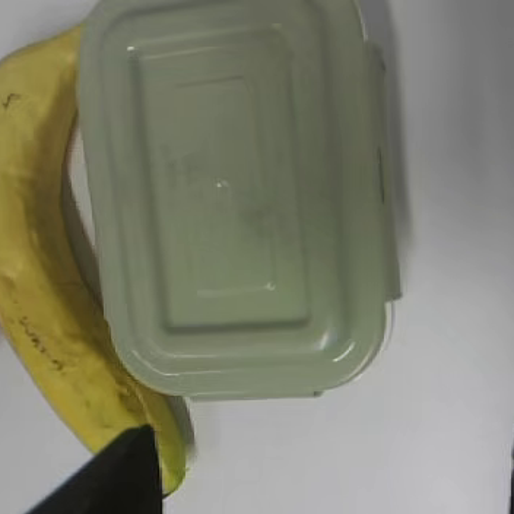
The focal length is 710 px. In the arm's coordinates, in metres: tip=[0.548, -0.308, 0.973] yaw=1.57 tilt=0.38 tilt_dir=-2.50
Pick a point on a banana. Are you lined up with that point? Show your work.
Banana: at (24, 110)
Going straight down, the gripper lands at: (426, 332)
Gap right in the image ~ -0.158 m
Gap up in the image ~ 0.088 m
Image right, in the arm's axes = (cos(yaw), sin(yaw)) = (cos(1.57), sin(1.57)) = (0.001, 1.000)
Image up, in the arm's axes = (-sin(yaw), cos(yaw)) = (-1.000, 0.001)
Move = gap right * image right + gap up * image up = -0.158 * (0.001, 1.000) + 0.088 * (-1.000, 0.001) = (-0.088, -0.158) m
Target = tip + move = (0.548, -0.308) + (-0.088, -0.158) = (0.460, -0.466) m
Distance to move = sqrt((-0.088)**2 + (-0.158)**2) = 0.181 m
Lined up (within 0.02 m)? 0.181 >= 0.02, so no
